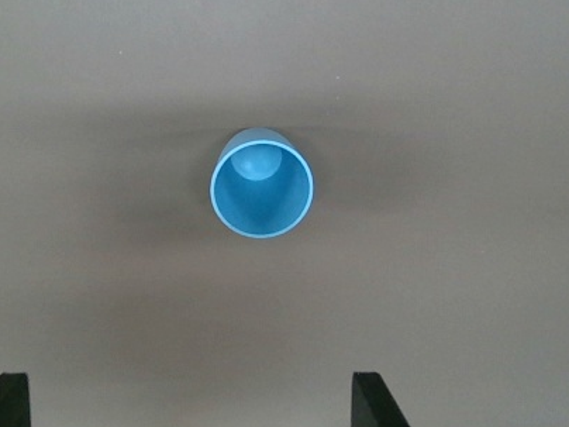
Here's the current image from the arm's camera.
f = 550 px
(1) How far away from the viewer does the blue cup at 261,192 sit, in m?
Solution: about 0.506 metres
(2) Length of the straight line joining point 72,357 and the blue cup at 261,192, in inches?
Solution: about 11.0 inches
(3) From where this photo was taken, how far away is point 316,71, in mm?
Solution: about 489 millimetres
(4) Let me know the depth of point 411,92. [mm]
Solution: about 507 millimetres
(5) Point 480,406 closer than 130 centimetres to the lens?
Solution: yes
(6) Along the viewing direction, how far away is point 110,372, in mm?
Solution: about 590 millimetres
